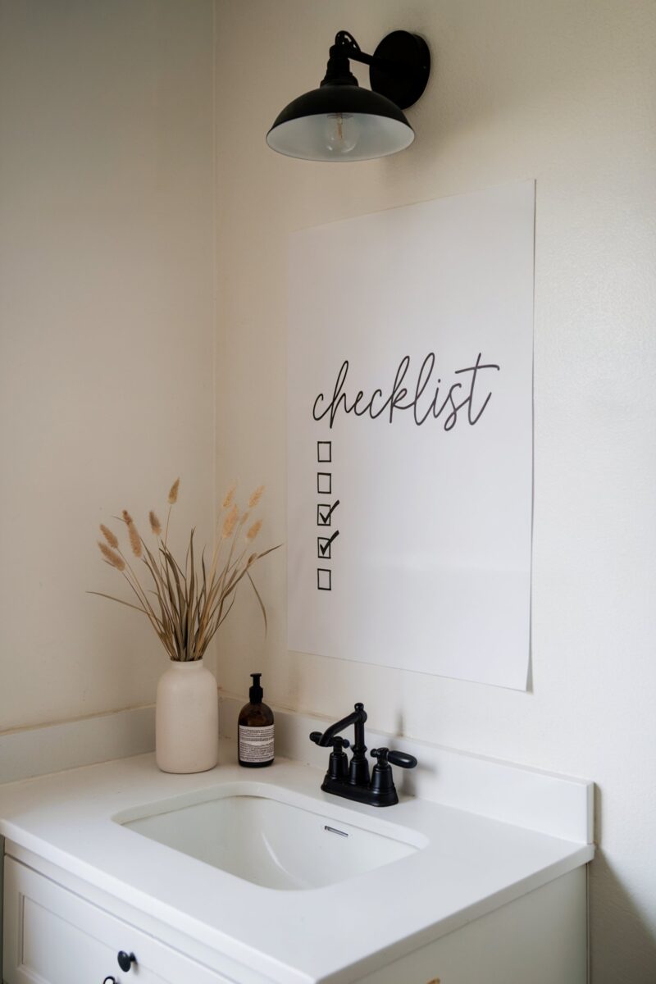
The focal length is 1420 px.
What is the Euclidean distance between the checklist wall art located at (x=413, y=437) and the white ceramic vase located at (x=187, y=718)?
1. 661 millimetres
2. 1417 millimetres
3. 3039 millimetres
1

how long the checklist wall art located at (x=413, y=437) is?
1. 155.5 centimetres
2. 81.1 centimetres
2

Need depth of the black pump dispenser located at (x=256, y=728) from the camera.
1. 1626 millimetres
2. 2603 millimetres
2

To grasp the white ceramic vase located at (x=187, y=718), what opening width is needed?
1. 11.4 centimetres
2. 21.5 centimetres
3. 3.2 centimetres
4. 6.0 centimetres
1

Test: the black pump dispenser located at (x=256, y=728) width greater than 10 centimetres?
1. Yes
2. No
2

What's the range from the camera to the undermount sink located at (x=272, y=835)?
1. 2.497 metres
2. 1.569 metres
1

